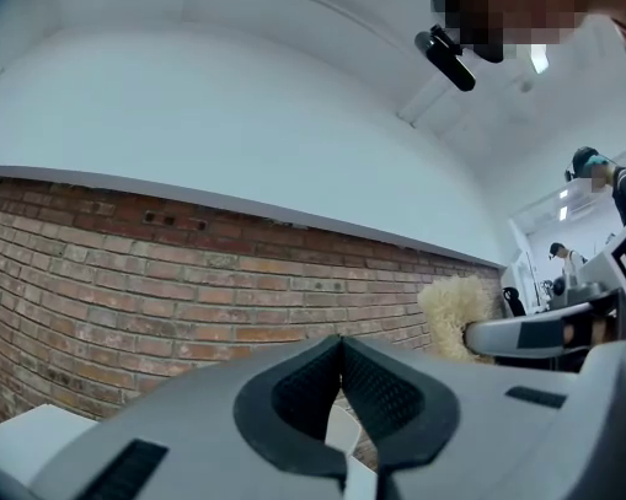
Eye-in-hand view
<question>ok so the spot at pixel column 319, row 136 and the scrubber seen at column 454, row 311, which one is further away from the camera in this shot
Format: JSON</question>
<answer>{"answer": "spot at pixel column 319, row 136"}</answer>
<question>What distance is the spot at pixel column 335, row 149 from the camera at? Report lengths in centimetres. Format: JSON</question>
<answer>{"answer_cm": 85.7}</answer>
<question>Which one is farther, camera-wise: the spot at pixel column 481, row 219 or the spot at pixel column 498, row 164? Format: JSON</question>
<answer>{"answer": "spot at pixel column 498, row 164"}</answer>
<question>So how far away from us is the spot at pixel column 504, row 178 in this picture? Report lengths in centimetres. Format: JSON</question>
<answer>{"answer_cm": 182.6}</answer>
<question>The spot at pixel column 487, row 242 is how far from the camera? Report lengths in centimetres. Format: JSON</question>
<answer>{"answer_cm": 149.3}</answer>
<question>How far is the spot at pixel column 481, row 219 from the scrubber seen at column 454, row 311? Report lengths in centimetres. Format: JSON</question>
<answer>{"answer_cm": 240.5}</answer>
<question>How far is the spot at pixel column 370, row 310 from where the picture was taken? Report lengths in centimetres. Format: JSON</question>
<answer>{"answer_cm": 80.2}</answer>
